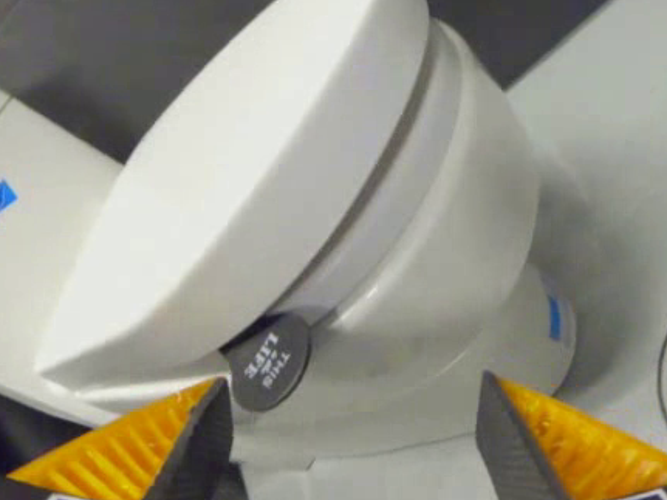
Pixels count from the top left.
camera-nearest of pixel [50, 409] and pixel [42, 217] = Pixel [50, 409]
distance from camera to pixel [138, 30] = 24.8 inches
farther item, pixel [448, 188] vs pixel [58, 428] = Pixel [58, 428]
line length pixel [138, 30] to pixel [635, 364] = 31.4 inches
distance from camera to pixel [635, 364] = 17.6 inches
